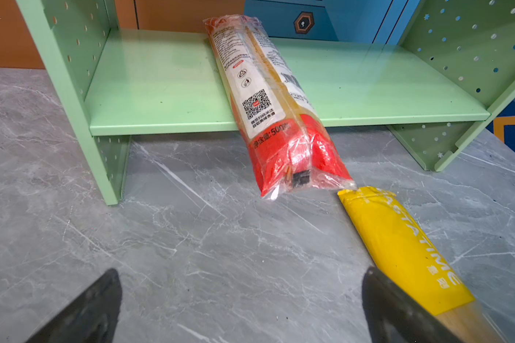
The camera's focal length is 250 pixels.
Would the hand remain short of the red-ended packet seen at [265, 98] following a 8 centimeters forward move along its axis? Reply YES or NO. YES
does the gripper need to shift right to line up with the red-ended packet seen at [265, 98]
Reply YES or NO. YES
